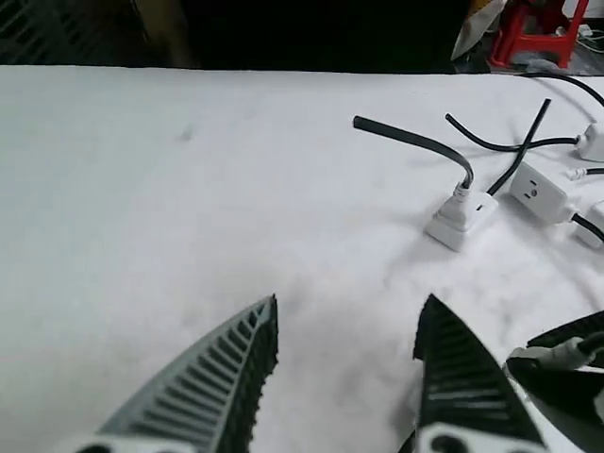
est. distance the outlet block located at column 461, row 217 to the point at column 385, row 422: 13.3 centimetres
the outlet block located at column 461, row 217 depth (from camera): 27.4 centimetres
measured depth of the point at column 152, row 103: 36.1 centimetres
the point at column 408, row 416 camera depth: 21.8 centimetres
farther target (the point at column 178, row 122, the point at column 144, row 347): the point at column 178, row 122
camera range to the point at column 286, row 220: 28.9 centimetres
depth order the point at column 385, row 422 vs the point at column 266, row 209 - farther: the point at column 266, row 209
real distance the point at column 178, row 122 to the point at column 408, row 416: 26.7 centimetres
